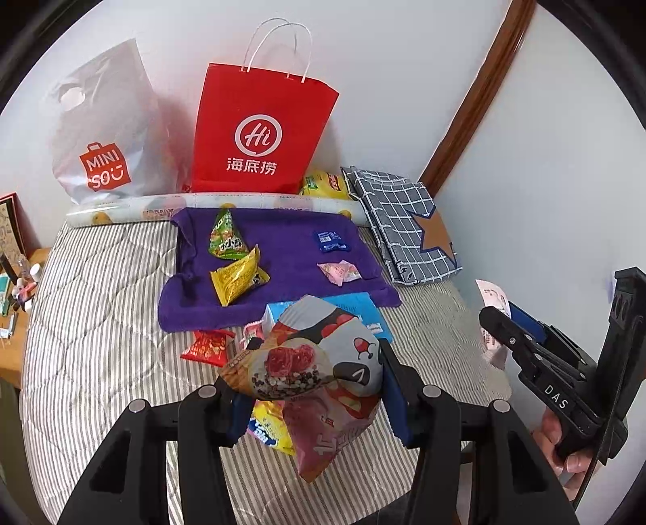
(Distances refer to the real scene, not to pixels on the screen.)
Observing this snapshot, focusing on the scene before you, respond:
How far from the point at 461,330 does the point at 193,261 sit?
543mm

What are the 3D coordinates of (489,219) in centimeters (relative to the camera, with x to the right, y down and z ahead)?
(48.4, -17.6, 56.9)

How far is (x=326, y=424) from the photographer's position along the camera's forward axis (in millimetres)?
95

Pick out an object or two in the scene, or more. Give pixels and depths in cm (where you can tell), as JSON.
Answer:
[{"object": "small blue sachet", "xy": [332, 241], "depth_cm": 46.8}, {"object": "red paper bag", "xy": [259, 134], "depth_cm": 37.1}, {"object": "pink candy", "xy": [338, 274], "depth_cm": 40.7}, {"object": "striped bed", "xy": [89, 323]}, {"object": "yellow packet", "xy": [238, 278], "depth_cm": 31.4}, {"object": "blue tissue pack", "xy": [359, 309]}]

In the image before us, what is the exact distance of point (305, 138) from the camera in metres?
0.401

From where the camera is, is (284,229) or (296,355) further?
(284,229)

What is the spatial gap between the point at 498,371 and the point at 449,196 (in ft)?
1.775

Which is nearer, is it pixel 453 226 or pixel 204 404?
pixel 204 404

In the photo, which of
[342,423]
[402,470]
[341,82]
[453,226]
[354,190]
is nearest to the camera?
[342,423]

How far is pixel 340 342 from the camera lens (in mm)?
96

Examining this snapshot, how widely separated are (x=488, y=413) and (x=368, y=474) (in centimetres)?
27.0

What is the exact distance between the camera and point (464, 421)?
0.062 meters

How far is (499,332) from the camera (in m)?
0.146

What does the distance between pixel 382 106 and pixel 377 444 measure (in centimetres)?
69.7

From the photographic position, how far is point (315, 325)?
102 mm

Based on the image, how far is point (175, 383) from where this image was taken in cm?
23.9

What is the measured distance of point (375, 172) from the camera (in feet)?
2.075

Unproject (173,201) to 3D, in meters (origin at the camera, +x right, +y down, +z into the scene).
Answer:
(-0.247, -0.135, 0.356)
